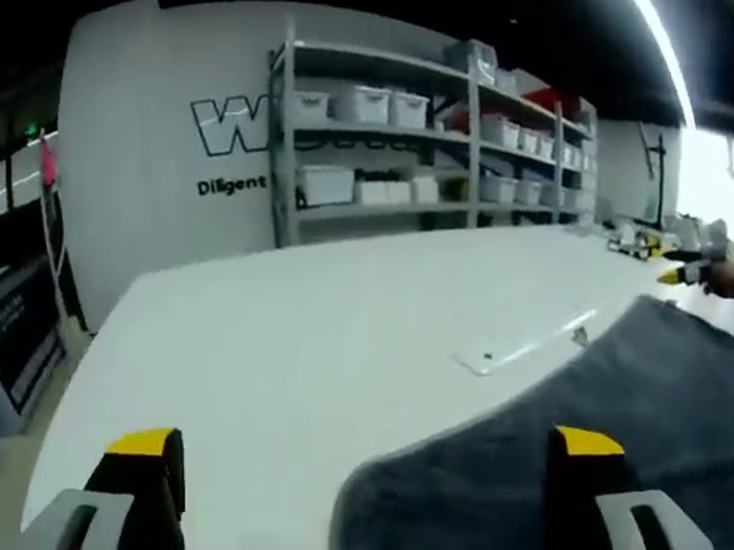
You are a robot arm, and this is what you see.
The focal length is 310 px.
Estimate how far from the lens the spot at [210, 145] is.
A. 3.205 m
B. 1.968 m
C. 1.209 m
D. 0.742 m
B
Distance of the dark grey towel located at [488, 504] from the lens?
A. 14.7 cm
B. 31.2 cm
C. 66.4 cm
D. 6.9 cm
A
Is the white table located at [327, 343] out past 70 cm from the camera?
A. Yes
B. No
B
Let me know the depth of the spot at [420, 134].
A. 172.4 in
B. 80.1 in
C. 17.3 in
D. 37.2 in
B
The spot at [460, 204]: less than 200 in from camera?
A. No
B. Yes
B
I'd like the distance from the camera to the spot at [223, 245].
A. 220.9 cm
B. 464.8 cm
A
